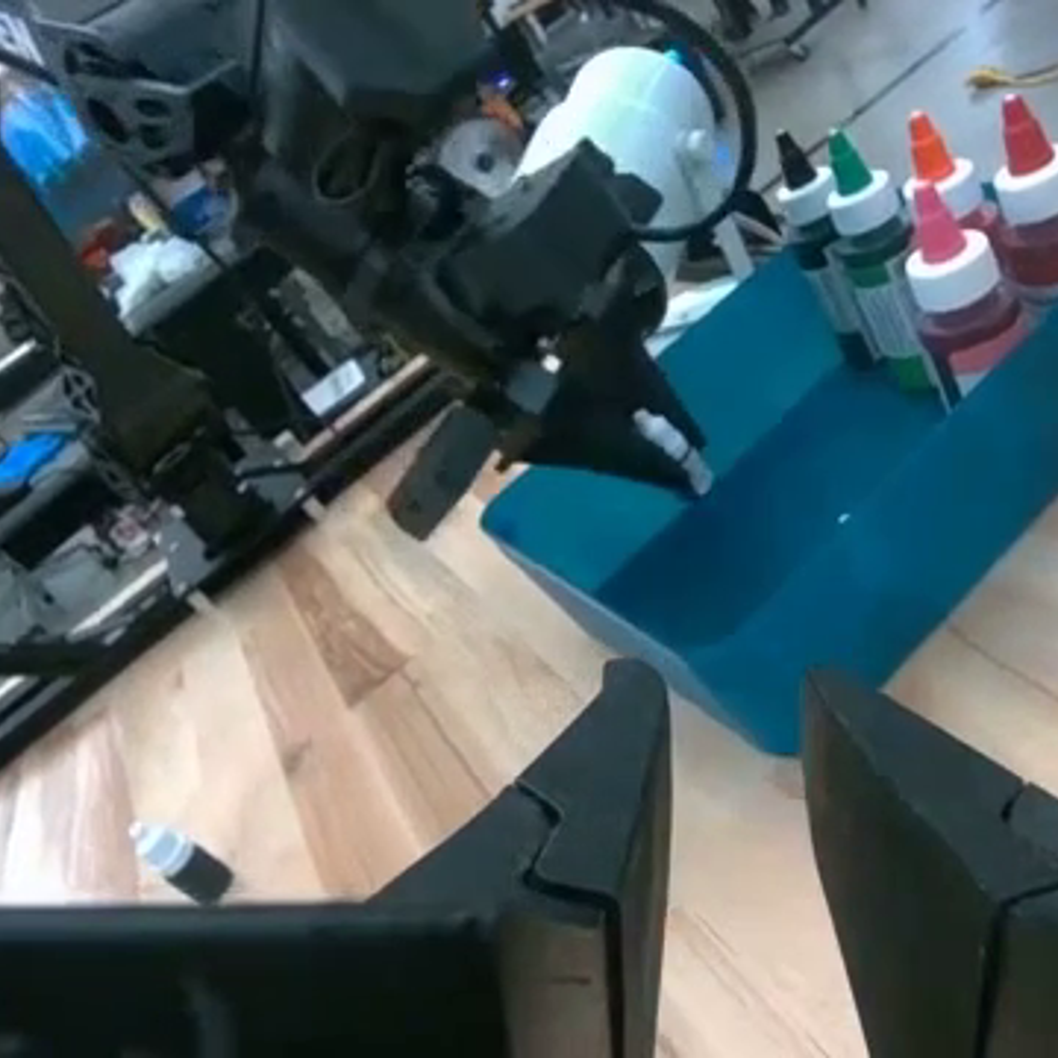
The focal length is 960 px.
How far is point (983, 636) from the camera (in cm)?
31.5
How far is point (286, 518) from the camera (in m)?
0.730
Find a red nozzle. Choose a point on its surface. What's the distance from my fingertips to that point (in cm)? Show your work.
Where the fingertips would meet: pixel (737, 699), depth ≈ 10.9 cm
Red nozzle: pixel (1030, 148), depth ≈ 31.6 cm
Ahead = object depth − fingertip depth = 31.6 − 10.9 = 20.7 cm
Right of the fingertips ≈ 11.8 cm
Down from the fingertips ≈ -14.8 cm
Total distance = √(ahead² + right² + down²) = √(20.7² + 11.8² + (-14.8)²) = 28.0 cm
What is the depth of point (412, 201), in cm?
35.0
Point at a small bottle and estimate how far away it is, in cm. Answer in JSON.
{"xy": [1056, 239], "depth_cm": 32.5}
